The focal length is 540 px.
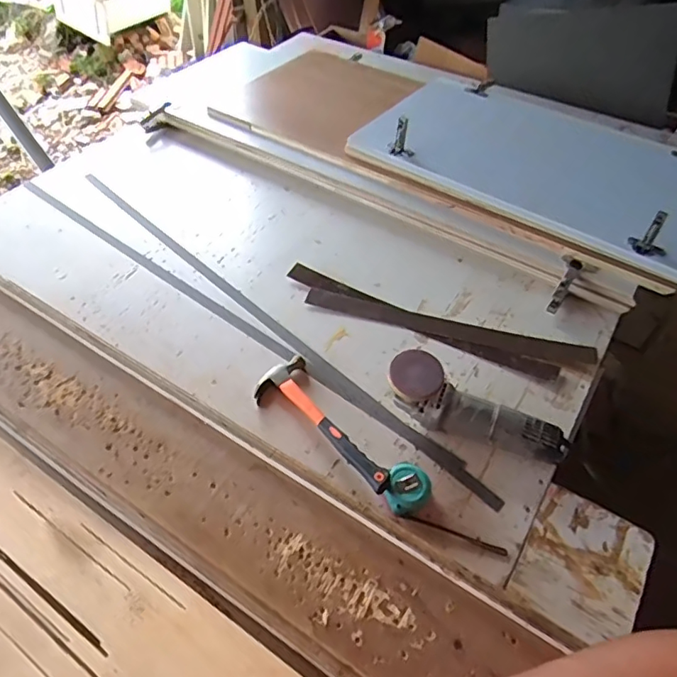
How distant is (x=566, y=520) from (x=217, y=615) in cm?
47.0

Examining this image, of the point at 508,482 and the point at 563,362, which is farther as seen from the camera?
the point at 563,362

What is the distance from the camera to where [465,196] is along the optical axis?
111.8cm

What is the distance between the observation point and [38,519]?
70.9 centimetres

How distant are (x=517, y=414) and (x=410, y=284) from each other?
0.382 meters

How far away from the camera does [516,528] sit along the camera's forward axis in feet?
2.370

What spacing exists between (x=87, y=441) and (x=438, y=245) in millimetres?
735

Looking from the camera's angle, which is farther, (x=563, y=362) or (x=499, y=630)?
(x=563, y=362)

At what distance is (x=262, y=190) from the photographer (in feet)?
4.123

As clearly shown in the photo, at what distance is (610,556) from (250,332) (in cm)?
64.0

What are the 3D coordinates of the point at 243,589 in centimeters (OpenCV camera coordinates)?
(-11.3, 29.8, 64.1)

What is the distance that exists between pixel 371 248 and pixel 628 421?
1.166 metres

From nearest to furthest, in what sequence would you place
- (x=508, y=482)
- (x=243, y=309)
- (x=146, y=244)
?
1. (x=508, y=482)
2. (x=243, y=309)
3. (x=146, y=244)

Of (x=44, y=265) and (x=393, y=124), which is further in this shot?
(x=393, y=124)

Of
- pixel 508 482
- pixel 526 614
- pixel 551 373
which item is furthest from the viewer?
pixel 551 373

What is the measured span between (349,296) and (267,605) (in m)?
0.552

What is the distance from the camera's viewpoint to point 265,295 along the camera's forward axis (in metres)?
1.018

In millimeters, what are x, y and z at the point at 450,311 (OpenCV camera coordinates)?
(210, -50, 1007)

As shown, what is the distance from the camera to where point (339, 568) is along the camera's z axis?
673 millimetres

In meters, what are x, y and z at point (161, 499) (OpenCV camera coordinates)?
(-0.237, 0.216, 0.721)

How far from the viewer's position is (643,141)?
1292 millimetres

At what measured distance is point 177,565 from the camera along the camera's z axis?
2.181 ft

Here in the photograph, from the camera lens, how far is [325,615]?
638 mm
